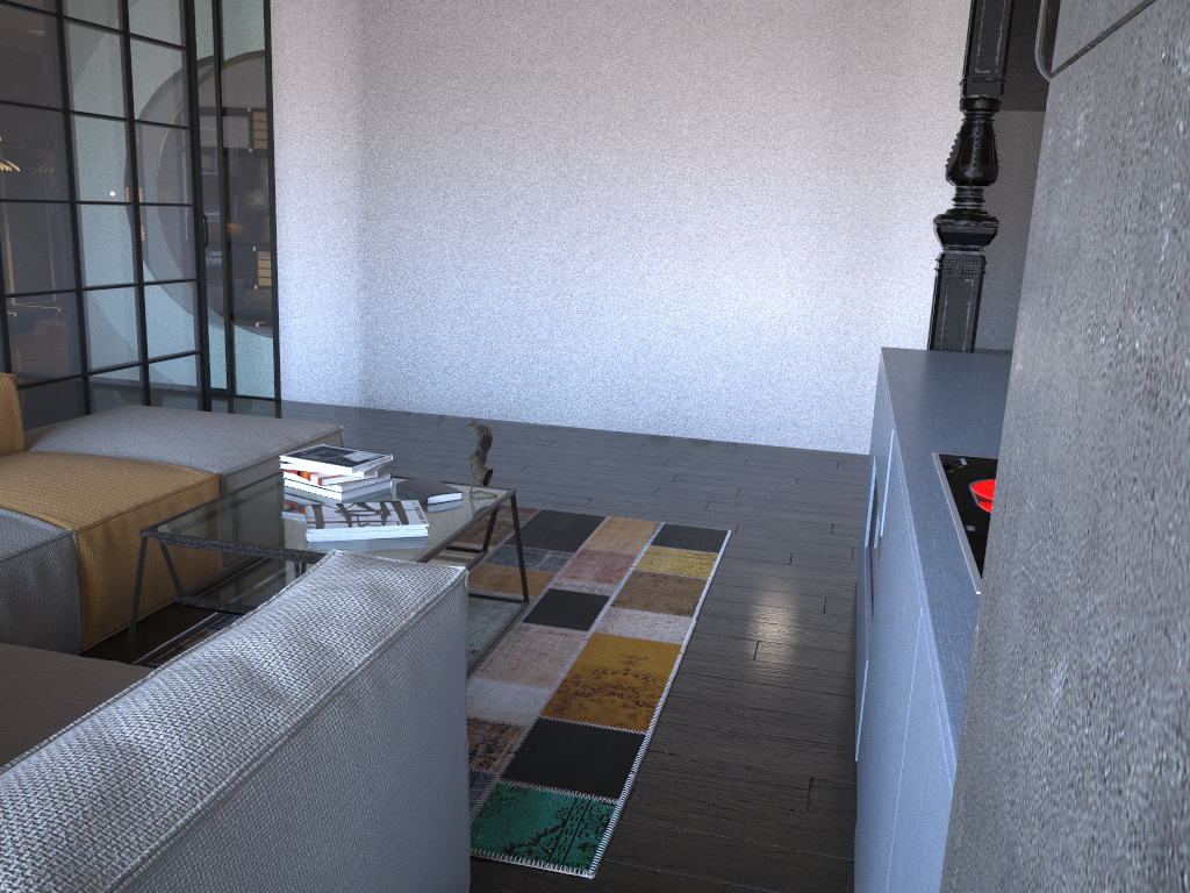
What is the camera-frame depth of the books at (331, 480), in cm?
311.3
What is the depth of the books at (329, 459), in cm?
309.7
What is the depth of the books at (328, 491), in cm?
311.8
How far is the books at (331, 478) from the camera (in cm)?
308.9
